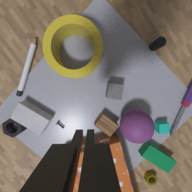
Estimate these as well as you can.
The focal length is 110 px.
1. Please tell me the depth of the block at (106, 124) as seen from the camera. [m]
0.240 m
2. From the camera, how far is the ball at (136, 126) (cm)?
20.0 cm
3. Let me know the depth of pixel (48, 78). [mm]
250 mm
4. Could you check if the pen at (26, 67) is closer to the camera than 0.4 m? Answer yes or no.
yes
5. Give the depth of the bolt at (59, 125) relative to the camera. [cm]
25.8 cm
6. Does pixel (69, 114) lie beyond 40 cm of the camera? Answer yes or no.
no
